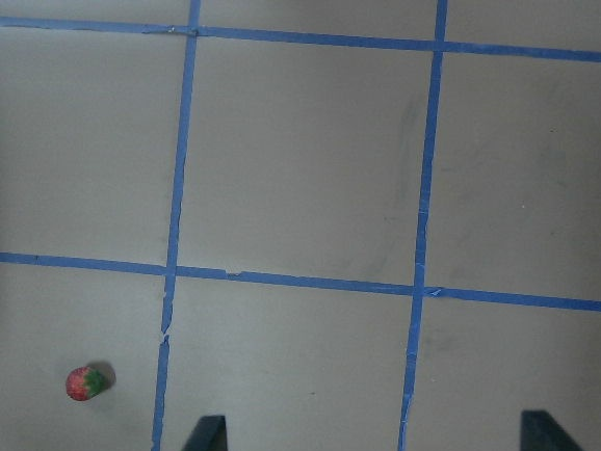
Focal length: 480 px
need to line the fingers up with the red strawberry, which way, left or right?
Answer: Left.
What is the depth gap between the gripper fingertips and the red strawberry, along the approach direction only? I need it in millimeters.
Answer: Roughly 285 mm.
